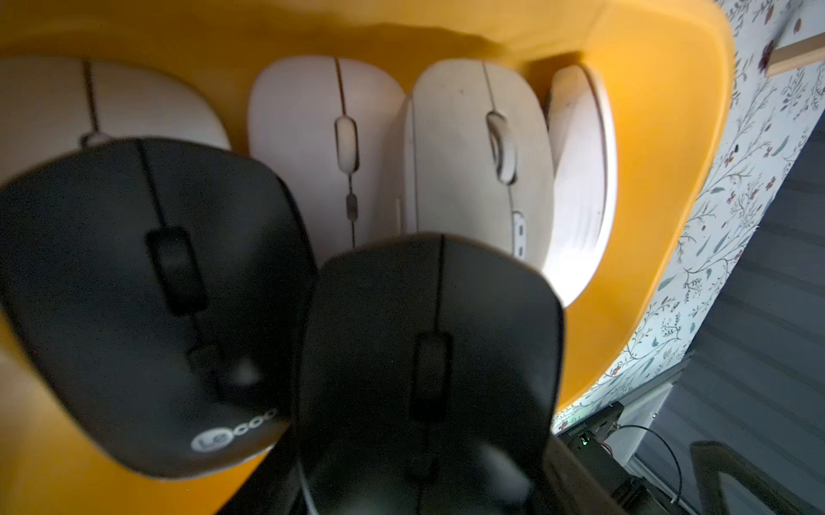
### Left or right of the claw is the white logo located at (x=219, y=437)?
left

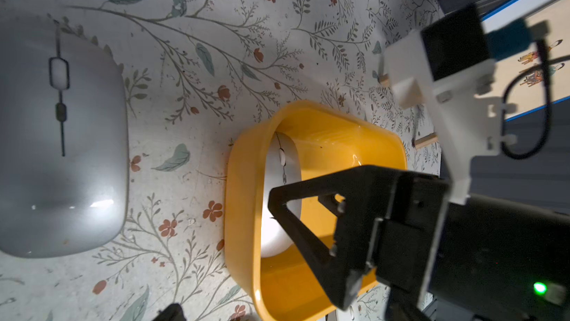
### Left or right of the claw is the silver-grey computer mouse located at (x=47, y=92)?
left

